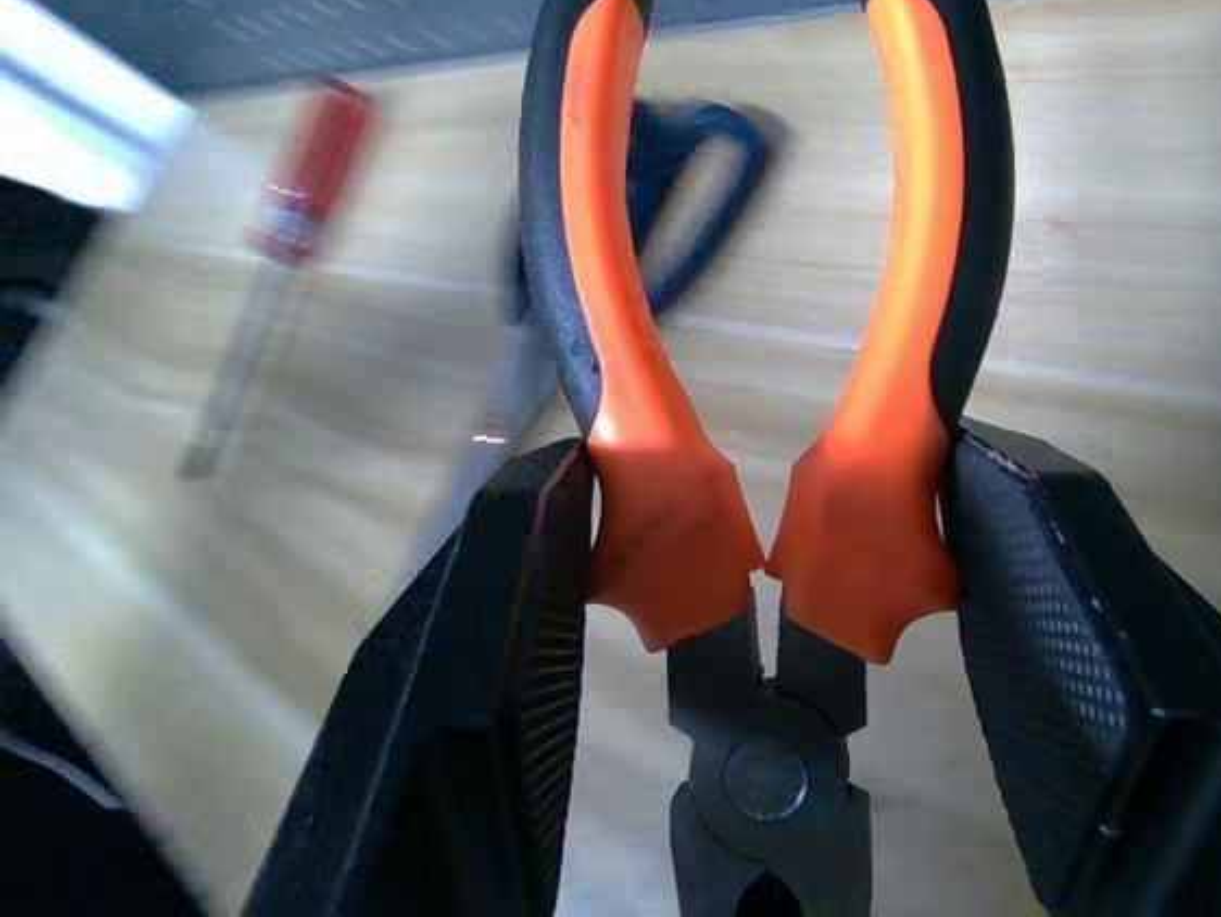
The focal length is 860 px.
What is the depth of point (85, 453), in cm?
43.2
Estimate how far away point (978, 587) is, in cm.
8.5
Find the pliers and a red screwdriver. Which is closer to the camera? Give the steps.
Pliers: pixel (770, 818), depth ≈ 8.9 cm
Red screwdriver: pixel (300, 198), depth ≈ 36.6 cm
Compare the depths: 8.9 < 36.6
Closer: pliers
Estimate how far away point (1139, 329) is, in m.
0.163
